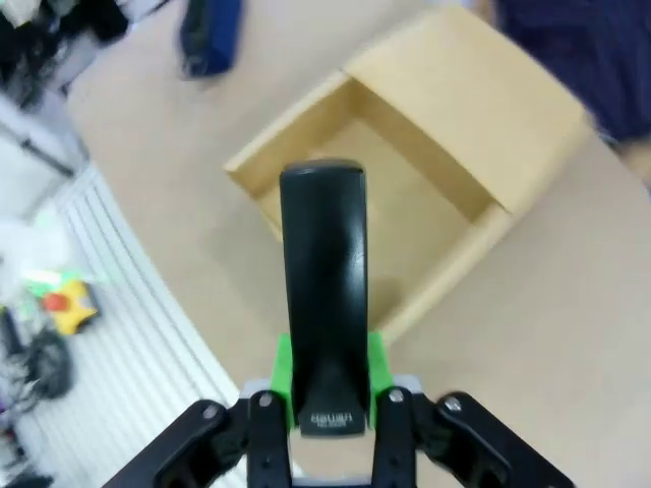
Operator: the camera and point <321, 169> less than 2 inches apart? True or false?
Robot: False
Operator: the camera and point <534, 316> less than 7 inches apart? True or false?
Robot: False
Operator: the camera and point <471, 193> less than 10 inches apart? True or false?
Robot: False
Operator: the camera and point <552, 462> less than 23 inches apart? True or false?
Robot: True
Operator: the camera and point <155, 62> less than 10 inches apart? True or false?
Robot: False
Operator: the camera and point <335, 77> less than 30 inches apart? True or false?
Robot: True
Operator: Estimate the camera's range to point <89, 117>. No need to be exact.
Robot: About 21 inches
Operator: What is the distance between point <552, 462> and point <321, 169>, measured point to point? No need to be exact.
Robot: About 18 inches
